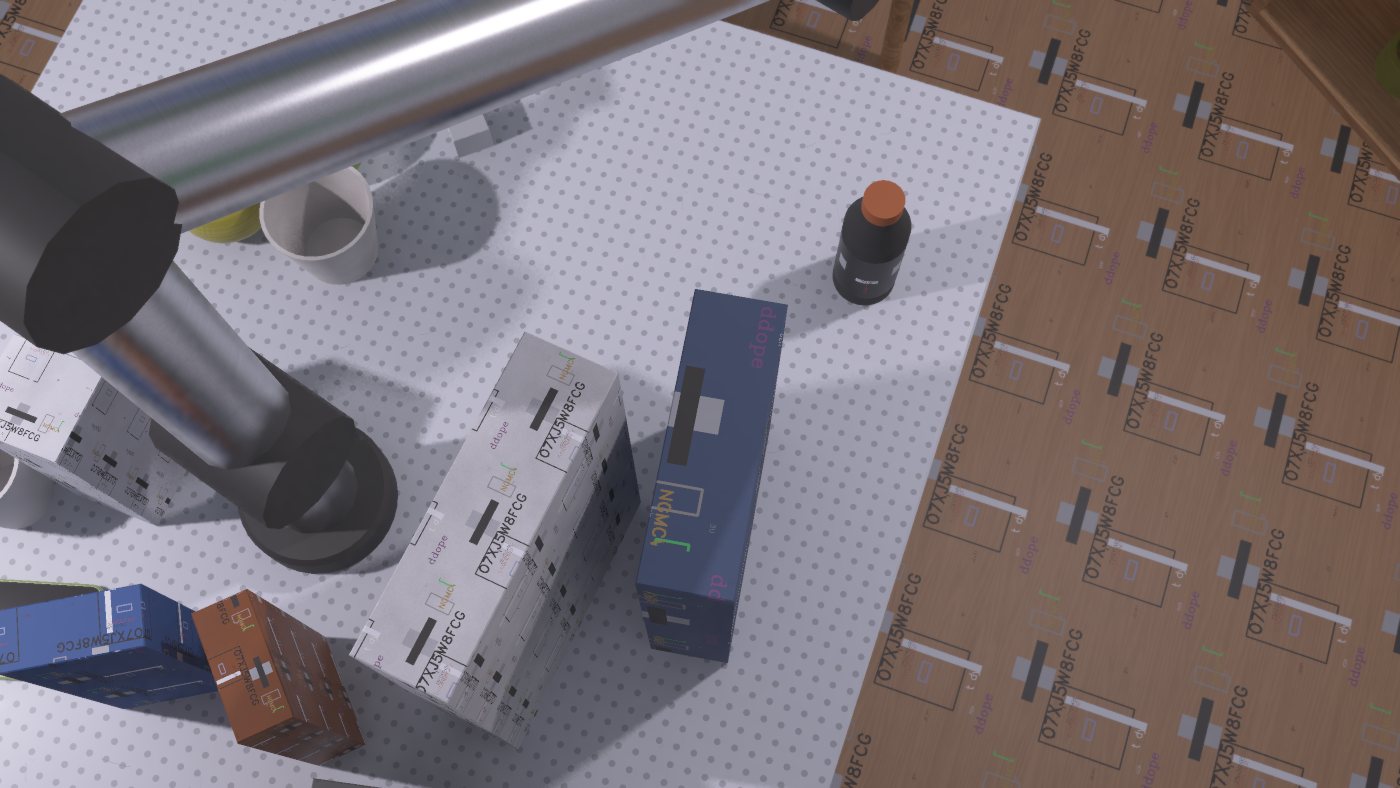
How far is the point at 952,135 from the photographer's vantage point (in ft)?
3.906

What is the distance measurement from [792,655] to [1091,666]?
2.830 feet

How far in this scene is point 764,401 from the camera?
852 millimetres

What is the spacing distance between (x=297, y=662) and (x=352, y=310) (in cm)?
32.2

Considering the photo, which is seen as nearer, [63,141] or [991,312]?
[63,141]

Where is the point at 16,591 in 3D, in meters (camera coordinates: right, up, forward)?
(-0.506, -0.146, 1.065)

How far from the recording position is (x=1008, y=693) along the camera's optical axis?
178.5 cm

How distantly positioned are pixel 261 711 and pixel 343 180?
0.440 metres

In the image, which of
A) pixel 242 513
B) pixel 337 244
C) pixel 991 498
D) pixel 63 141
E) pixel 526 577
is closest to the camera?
pixel 63 141

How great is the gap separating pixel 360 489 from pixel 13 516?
25.2 centimetres

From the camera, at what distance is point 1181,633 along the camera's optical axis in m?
1.808

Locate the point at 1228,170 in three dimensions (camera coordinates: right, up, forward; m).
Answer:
(0.738, 0.312, 2.010)

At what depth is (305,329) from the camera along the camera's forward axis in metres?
1.138

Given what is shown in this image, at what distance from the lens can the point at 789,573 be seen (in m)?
1.076

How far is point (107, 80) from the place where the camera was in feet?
3.968

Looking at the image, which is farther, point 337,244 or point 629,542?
point 337,244

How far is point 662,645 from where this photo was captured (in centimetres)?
103.0
